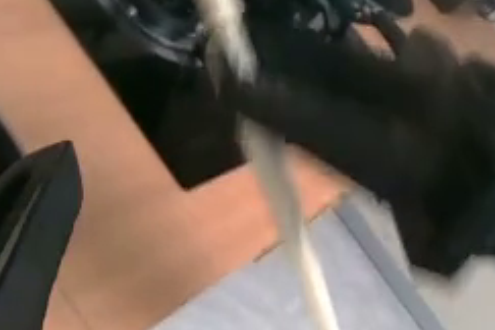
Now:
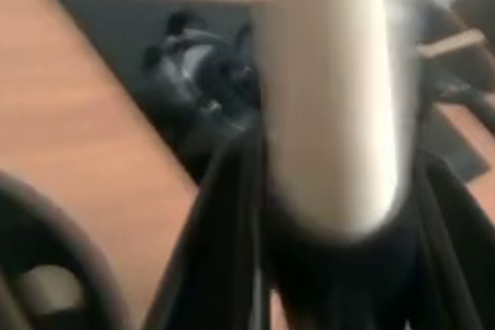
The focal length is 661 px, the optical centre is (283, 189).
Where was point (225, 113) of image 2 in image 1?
[142, 20]
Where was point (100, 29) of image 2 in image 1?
out of view
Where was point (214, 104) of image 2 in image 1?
[132, 10]
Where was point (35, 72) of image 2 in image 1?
out of view
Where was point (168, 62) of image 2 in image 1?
out of view
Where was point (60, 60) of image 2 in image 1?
out of view
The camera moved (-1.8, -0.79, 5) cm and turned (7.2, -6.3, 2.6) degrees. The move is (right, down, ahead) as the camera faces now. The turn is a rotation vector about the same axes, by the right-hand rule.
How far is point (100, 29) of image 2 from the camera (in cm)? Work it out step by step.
Match in image 1: out of view, so can't triangulate
Estimated depth: about 67.3 cm
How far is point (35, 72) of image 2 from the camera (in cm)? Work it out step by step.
Match in image 1: out of view, so can't triangulate
Estimated depth: about 60.2 cm
